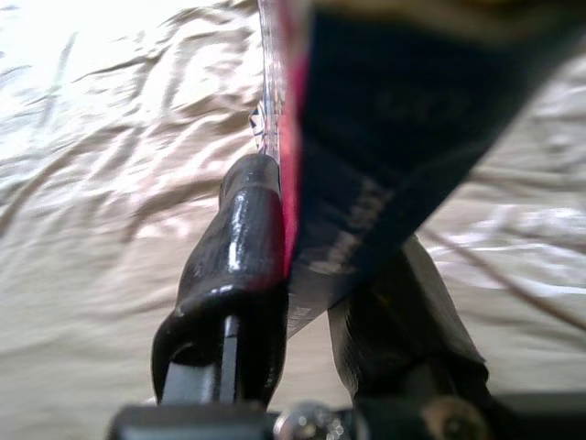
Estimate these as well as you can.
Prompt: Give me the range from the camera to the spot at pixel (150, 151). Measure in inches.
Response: Approximately 16.3in.

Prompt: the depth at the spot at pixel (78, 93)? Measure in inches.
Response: Approximately 20.1in.

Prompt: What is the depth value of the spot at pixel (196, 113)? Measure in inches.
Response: Approximately 16.8in.

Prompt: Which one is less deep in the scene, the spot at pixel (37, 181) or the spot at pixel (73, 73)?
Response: The spot at pixel (37, 181).

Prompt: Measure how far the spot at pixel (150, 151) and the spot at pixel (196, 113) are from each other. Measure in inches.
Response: Approximately 2.7in.

